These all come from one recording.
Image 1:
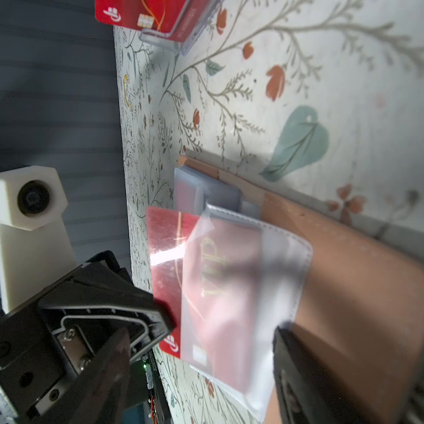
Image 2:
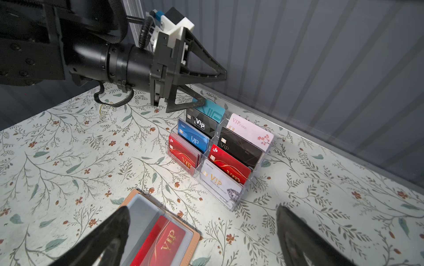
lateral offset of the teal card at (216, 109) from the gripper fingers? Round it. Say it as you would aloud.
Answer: Right: three centimetres.
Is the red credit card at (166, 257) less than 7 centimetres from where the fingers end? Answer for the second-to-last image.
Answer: Yes.
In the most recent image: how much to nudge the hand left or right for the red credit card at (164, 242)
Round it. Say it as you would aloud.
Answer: Left: six centimetres.
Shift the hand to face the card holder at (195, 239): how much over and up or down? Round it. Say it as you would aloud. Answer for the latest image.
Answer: Left: one centimetre, then down: eighteen centimetres.
